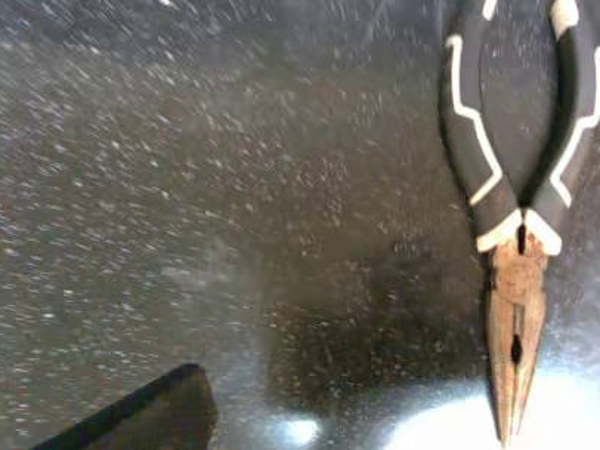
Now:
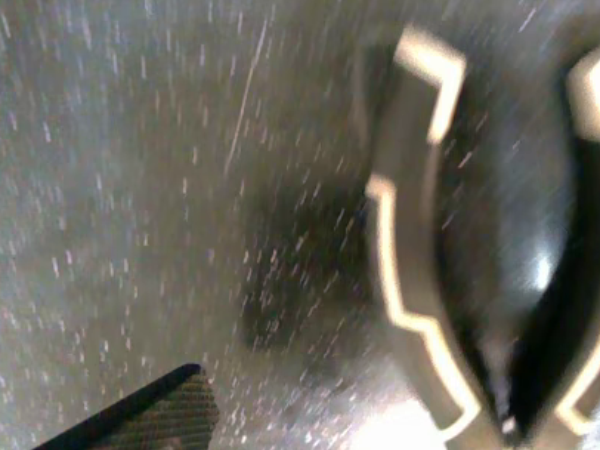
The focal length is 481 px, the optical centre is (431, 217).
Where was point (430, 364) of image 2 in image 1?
[475, 137]
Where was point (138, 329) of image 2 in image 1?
[288, 134]
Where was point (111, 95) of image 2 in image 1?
[309, 1]
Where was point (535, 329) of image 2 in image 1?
[535, 158]
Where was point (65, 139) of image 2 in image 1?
[278, 20]
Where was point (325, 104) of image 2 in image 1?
[422, 17]
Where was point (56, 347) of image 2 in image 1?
[233, 141]
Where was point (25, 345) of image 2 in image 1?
[214, 139]
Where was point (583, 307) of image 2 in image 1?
[563, 123]
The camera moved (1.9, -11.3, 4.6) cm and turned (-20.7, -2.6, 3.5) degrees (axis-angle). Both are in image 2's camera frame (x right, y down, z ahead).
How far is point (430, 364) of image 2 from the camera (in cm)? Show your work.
Same point in image 1: (475, 137)
Lens distortion: small
With the camera's turn undone = (475, 137) rotated by (20.7, 2.6, -3.5) degrees = (494, -67)
Shift in y = -67 - 364 = -431 px
Pixels from centre = -67 - 217 = -284 px
Depth = (focal length × move down - pixels from centre × move ahead) / shift = (481 × (-11.3) - (-284) × 4.6) / (-431) = (-5435.3 - (-1306.4)) / (-431) = -4128.9 / (-431) = 9.6 cm
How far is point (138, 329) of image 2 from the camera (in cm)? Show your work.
Same point in image 1: (288, 134)
Lens distortion: small
With the camera's turn undone = (288, 134) rotated by (20.7, 2.6, -3.5) degrees = (283, -53)
Shift in y = -53 - 329 = -382 px
Pixels from centre = -53 - 217 = -270 px
Depth = (focal length × move down - pixels from centre × move ahead) / shift = (481 × (-11.3) - (-270) × 4.6) / (-382) = (-5435.3 - (-1242)) / (-382) = -4193.3 / (-382) = 11.0 cm
